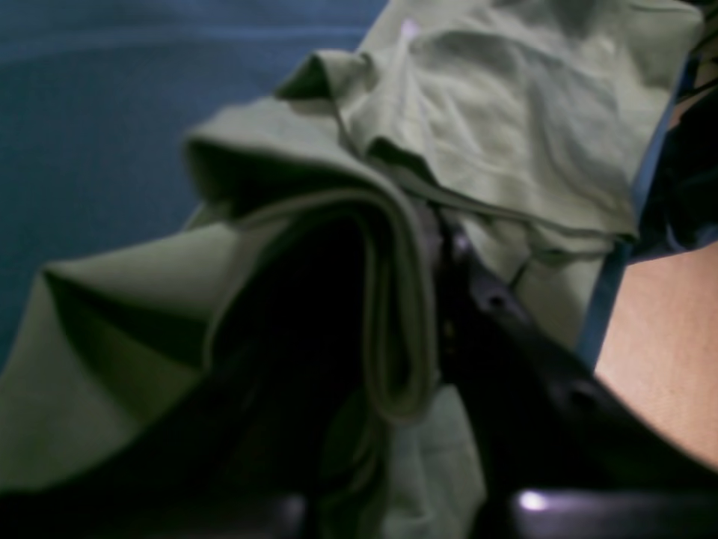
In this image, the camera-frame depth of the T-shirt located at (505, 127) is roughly 0.185 m.
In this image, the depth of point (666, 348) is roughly 1.149 m.
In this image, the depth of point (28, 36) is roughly 0.161 m.
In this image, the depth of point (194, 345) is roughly 0.130 m.
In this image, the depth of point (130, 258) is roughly 0.132 m.
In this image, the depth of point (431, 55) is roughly 0.178 m.
